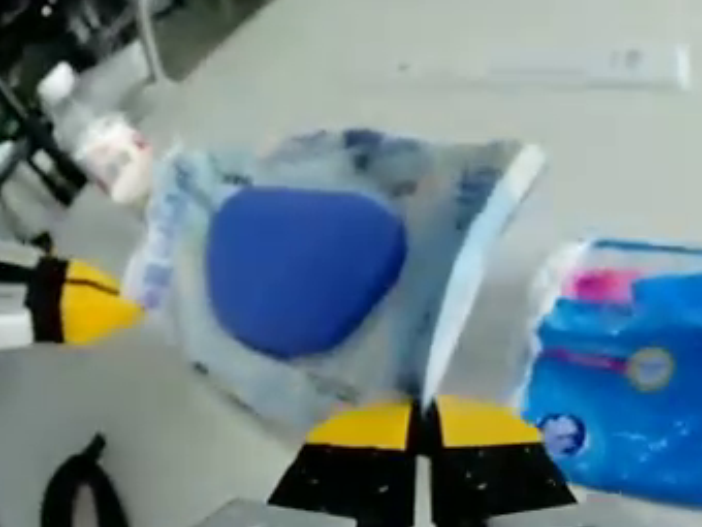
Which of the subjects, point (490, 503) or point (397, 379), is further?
point (397, 379)

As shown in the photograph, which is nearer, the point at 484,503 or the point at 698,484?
the point at 484,503

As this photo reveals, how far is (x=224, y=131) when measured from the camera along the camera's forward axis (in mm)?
452

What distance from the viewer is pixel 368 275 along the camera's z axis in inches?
6.27

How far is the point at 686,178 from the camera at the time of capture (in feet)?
0.563

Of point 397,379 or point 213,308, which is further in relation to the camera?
point 213,308

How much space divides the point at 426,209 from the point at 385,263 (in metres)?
0.024

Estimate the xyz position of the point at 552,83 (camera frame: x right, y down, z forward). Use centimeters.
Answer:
(13.6, -12.1, 25.7)

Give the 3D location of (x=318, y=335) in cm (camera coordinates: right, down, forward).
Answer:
(-1.2, 2.8, 16.5)

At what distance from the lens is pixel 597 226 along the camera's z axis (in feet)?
0.612

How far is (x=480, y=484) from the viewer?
7.2 cm

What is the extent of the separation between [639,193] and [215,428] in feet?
0.845

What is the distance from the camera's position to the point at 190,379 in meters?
0.255

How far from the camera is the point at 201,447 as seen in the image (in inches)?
8.74

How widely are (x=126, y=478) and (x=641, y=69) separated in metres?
0.435

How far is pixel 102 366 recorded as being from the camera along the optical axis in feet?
1.012

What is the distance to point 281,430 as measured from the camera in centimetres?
20.6

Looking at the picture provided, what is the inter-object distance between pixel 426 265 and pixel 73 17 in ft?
16.330

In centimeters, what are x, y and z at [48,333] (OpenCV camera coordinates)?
(-16.3, 4.3, 19.2)

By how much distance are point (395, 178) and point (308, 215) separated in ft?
0.138

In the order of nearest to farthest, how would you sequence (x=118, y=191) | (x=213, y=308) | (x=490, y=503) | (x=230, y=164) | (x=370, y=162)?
(x=490, y=503) → (x=370, y=162) → (x=213, y=308) → (x=230, y=164) → (x=118, y=191)

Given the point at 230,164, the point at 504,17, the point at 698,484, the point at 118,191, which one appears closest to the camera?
the point at 698,484

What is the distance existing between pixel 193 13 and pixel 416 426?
4.749 meters
